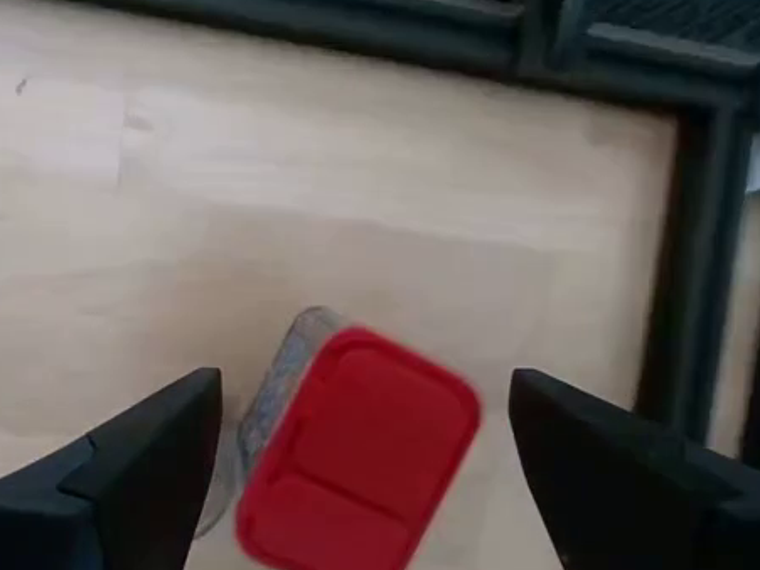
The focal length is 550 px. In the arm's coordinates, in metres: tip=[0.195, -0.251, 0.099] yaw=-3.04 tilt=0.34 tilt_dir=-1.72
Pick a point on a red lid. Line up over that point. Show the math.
Red lid: at (373, 435)
Spot straight below the gripper: (349, 366)
Error right in the picture ≈ 0.006 m
Error up in the picture ≈ -0.018 m
Picture right, in the arm's axes = (cos(yaw), sin(yaw)) = (cos(-3.04), sin(-3.04)) = (-0.995, -0.101)
Picture up, in the arm's axes = (-sin(yaw), cos(yaw)) = (0.101, -0.995)
Move = error right * picture right + error up * picture up = 0.006 * (-0.995, -0.101) + (-0.018) * (0.101, -0.995) = (-0.008, 0.017) m
Goal = tip + move = (0.195, -0.251) + (-0.008, 0.017) = (0.187, -0.234) m
Length of the move = sqrt((-0.008)^2 + 0.017^2) = 0.019 m
Lined up already (within 0.02 m)? 0.019 < 0.02, so yes
